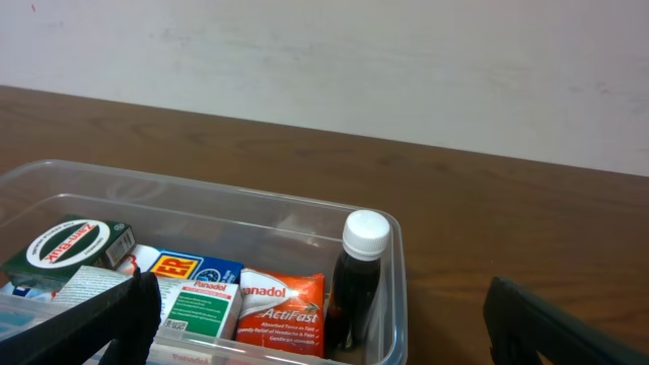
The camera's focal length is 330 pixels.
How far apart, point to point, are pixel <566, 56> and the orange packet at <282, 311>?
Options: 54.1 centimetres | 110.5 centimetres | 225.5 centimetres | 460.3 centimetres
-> 54.1 centimetres
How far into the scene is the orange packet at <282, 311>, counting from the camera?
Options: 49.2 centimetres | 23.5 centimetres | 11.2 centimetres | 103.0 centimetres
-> 23.5 centimetres
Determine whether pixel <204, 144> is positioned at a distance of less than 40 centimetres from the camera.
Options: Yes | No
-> No
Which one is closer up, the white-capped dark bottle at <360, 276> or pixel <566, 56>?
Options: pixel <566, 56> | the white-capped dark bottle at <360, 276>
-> the white-capped dark bottle at <360, 276>
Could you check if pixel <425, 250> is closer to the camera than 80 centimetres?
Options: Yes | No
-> Yes
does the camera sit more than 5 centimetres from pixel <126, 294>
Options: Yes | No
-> Yes
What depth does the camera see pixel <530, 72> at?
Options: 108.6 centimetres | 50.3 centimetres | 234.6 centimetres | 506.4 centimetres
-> 50.3 centimetres
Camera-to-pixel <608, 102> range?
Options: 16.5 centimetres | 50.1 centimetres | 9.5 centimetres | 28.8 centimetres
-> 50.1 centimetres
